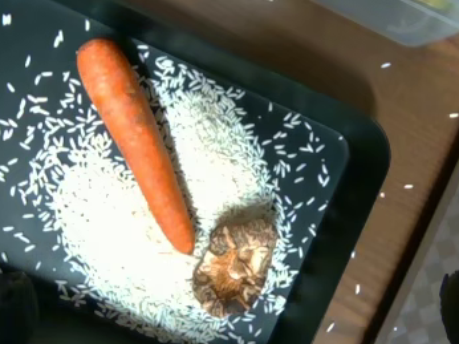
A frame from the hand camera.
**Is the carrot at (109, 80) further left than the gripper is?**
Yes

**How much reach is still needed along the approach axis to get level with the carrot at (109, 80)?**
Roughly 15.8 centimeters ahead of the tips.

